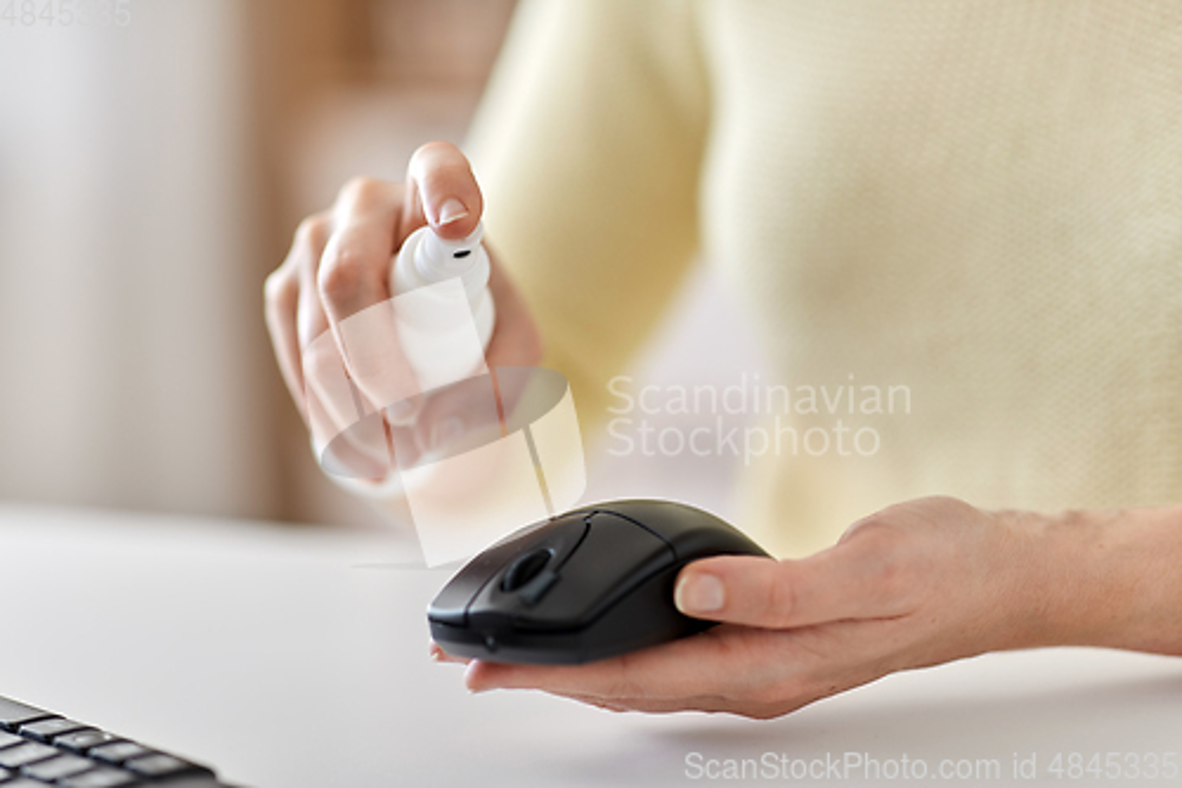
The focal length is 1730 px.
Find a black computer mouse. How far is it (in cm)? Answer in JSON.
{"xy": [580, 585], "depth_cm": 46.5}
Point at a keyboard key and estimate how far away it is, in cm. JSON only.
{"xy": [161, 765], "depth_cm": 41.1}
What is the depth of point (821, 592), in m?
0.464
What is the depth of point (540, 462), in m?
0.560
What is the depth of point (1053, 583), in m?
0.533
